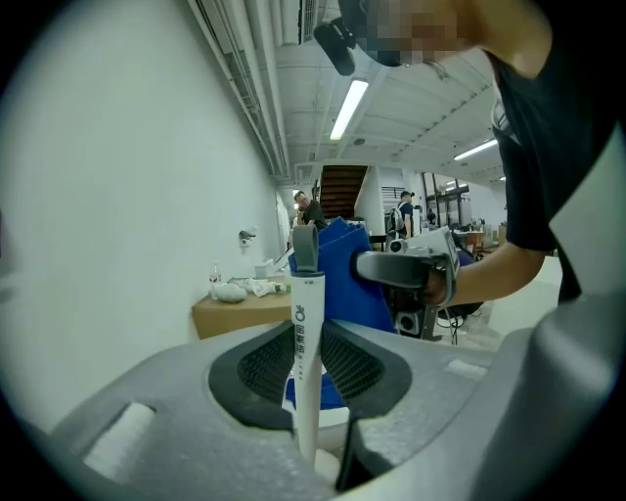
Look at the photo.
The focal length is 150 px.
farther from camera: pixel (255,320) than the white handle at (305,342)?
Yes
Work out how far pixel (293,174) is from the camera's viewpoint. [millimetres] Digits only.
3745
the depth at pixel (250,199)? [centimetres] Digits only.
195.3
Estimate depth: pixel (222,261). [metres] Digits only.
1.092
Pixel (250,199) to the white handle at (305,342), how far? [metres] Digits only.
2.159
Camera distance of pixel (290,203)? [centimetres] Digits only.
468.1
